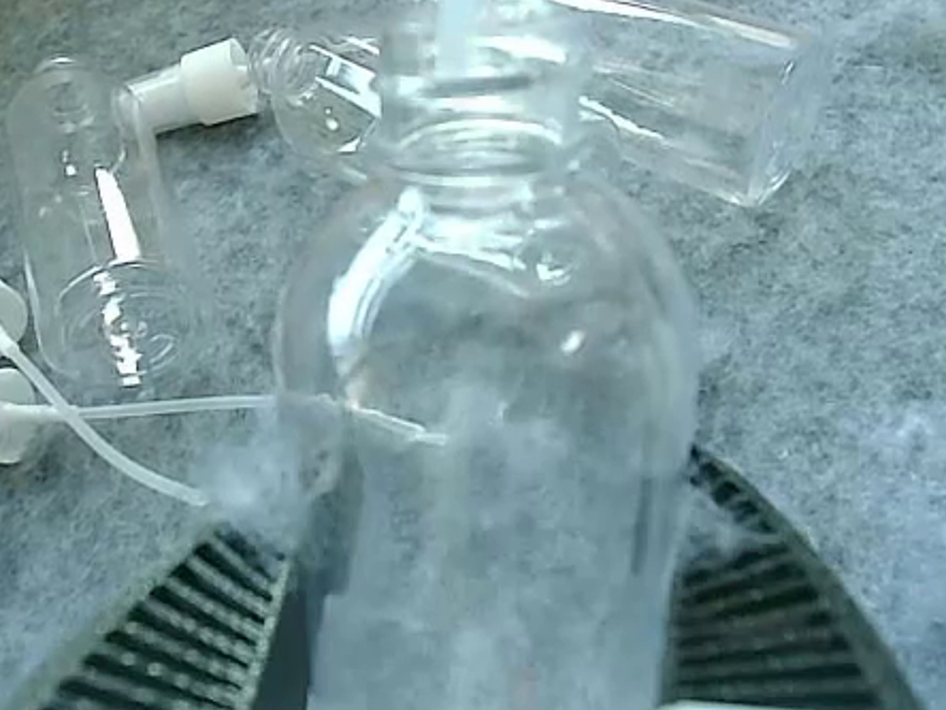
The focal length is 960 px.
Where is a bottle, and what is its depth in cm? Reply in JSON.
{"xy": [113, 291], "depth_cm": 26.7}
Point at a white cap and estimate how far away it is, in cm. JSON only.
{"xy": [209, 88], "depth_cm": 28.9}
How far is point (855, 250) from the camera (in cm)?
22.6
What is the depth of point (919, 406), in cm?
20.1
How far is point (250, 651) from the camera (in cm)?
9.8
